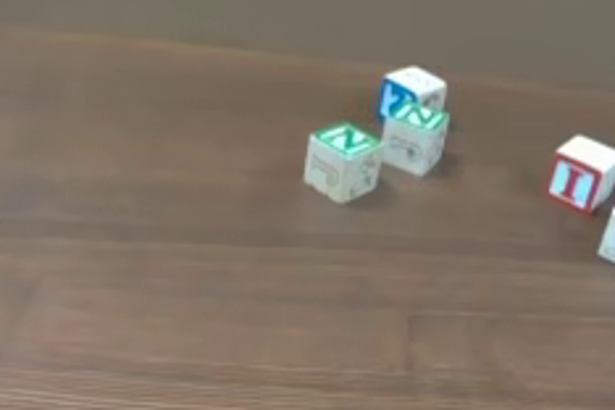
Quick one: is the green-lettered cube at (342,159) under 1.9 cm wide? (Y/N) N
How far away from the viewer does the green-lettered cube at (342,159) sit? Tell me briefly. 44.8 cm.
